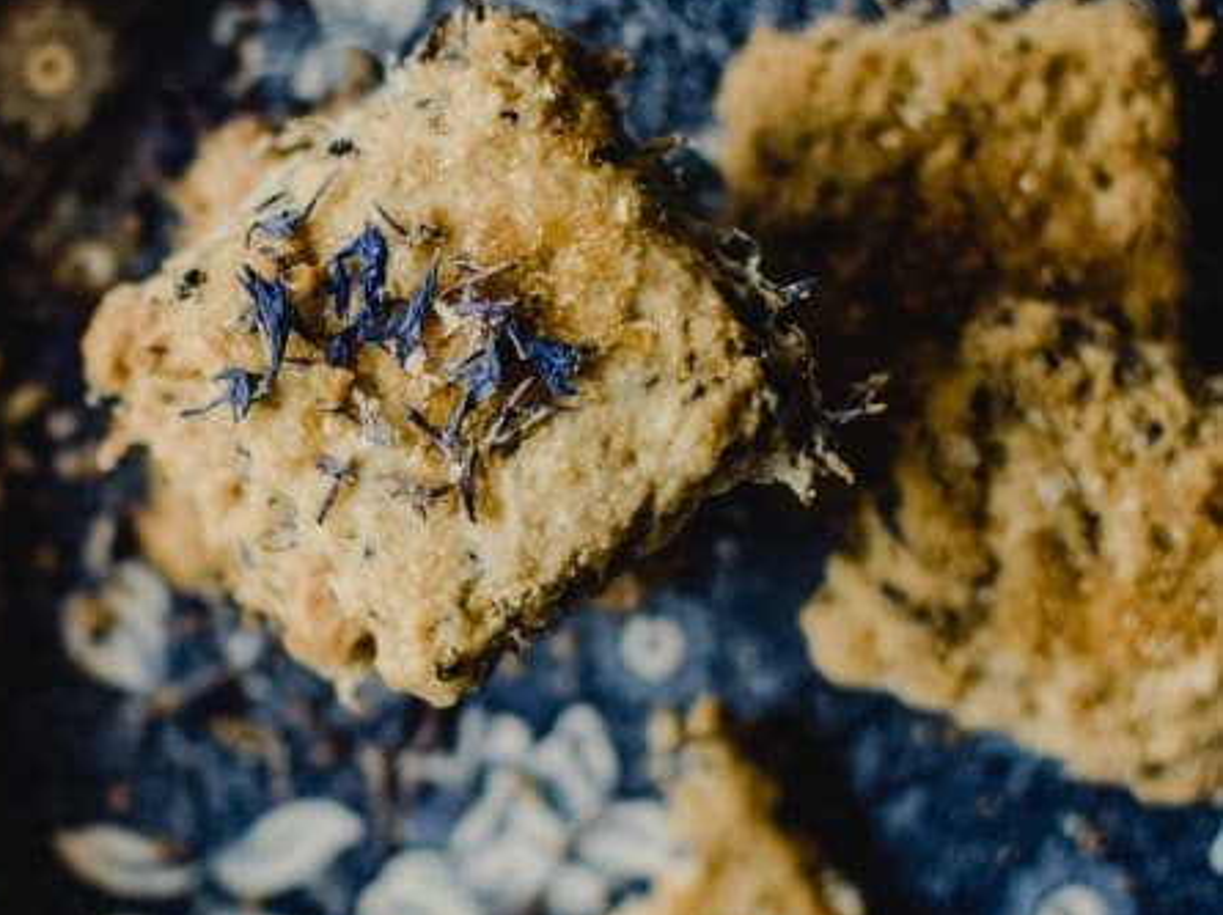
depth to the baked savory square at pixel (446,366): 21.5 cm
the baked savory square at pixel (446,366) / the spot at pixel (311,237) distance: 1.6 cm
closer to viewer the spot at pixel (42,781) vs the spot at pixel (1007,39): the spot at pixel (1007,39)
